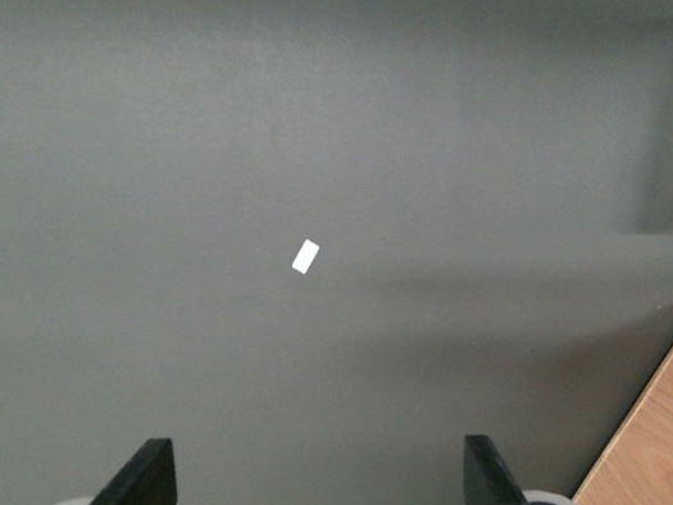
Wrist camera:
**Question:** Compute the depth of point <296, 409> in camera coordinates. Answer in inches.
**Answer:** 23.9 in

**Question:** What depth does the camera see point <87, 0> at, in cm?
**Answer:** 51.6 cm

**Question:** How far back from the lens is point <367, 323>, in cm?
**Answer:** 58.2 cm

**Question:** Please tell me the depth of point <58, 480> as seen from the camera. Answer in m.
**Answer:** 0.637 m

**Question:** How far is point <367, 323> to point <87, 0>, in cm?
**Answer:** 44.4 cm

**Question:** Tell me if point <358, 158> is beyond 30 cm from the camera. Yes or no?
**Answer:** Yes

